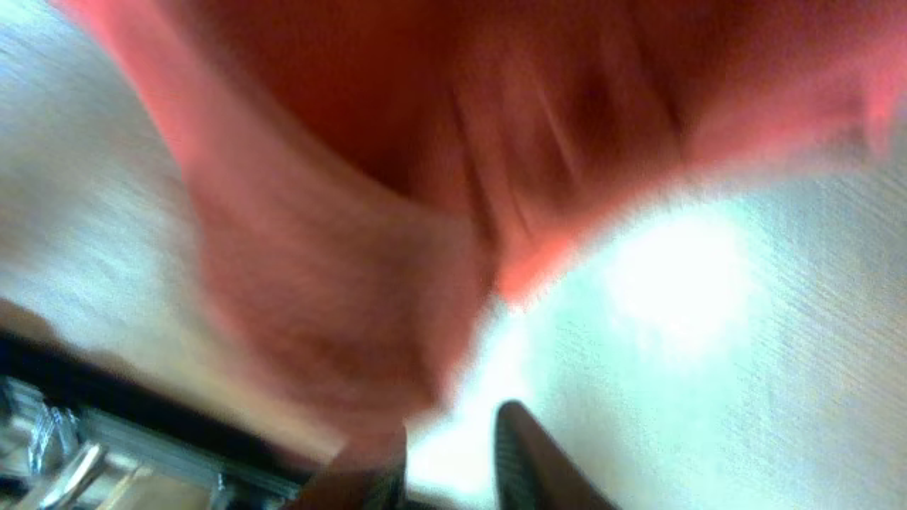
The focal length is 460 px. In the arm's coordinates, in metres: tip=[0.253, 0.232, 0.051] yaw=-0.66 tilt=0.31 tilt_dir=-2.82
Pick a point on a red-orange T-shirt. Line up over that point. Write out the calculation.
Red-orange T-shirt: pixel (424, 184)
Where the gripper would land: (486, 242)
Offset right in the image ≈ -0.019 m
Offset up in the image ≈ 0.018 m
Image right, in the arm's axes = (cos(yaw), sin(yaw)) = (cos(-0.66), sin(-0.66)) = (0.790, -0.613)
Image up, in the arm's axes = (-sin(yaw), cos(yaw)) = (0.613, 0.790)
Move = offset right * image right + offset up * image up = -0.019 * (0.790, -0.613) + 0.018 * (0.613, 0.790) = (-0.004, 0.026) m
New position = tip + move = (0.253, 0.232) + (-0.004, 0.026) = (0.249, 0.258) m
Length of the move = sqrt((-0.004)^2 + 0.026^2) = 0.026 m
Already lined up (within 0.02 m)? 0.026 >= 0.02, so no
